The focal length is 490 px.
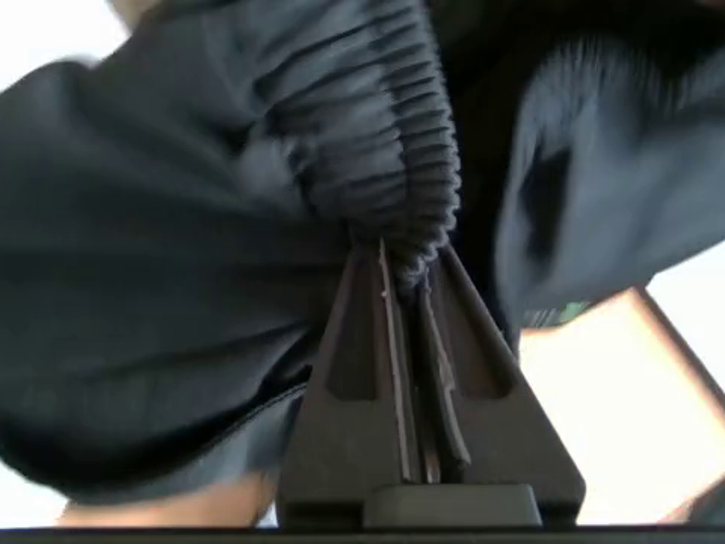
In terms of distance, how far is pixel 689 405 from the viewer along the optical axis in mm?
1452

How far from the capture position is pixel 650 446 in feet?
4.62

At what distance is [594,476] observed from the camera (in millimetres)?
1345

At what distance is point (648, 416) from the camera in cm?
143.1

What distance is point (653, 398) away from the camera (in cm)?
145.0

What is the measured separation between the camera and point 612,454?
4.537 feet

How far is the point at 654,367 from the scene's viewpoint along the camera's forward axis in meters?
1.48

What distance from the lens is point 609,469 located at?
136.9 cm

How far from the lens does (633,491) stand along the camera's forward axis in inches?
53.77
